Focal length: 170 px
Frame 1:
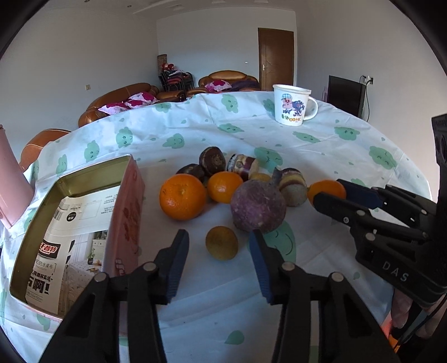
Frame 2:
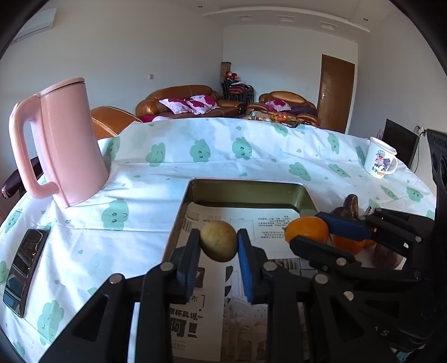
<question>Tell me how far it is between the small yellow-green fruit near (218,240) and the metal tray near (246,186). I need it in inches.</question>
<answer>4.8 inches</answer>
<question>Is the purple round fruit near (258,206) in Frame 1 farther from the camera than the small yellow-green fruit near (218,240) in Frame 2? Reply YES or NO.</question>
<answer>YES</answer>
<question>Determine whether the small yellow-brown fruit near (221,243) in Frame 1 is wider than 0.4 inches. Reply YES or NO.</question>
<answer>YES</answer>
